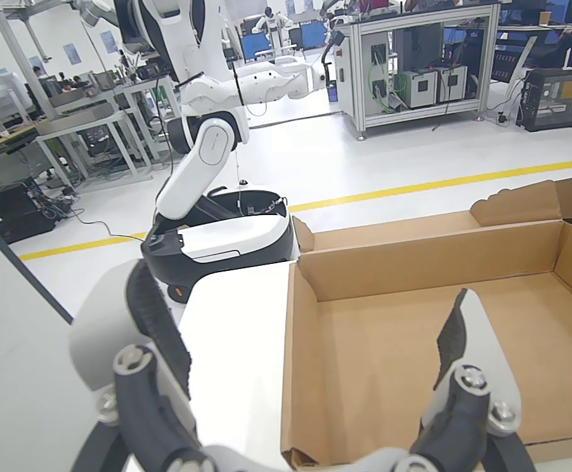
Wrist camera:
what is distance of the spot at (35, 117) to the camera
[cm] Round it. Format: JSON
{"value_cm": 356}
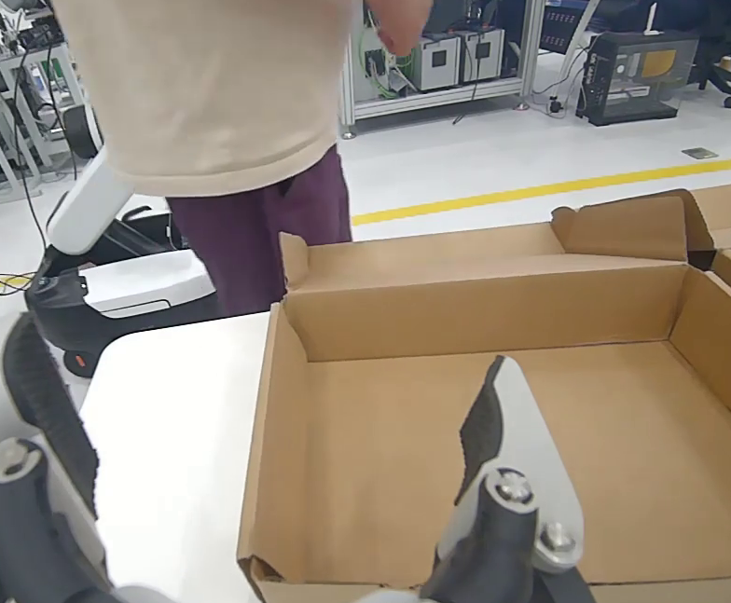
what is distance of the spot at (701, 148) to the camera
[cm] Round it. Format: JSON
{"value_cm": 260}
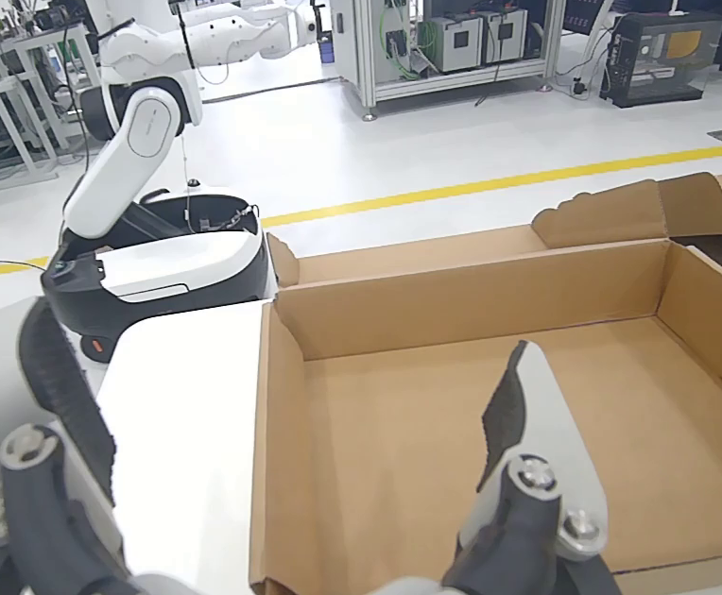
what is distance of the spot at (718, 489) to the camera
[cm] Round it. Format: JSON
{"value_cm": 28}
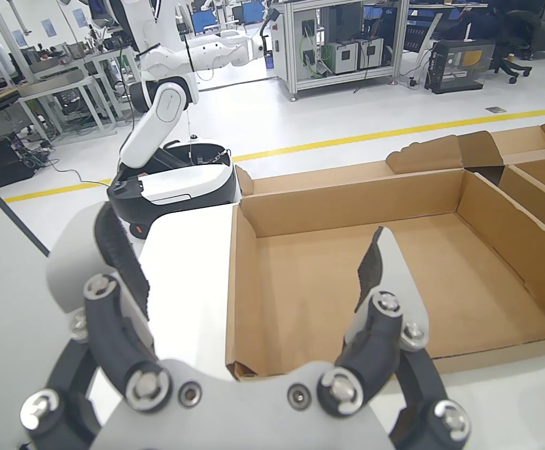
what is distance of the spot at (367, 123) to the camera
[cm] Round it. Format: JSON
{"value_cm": 228}
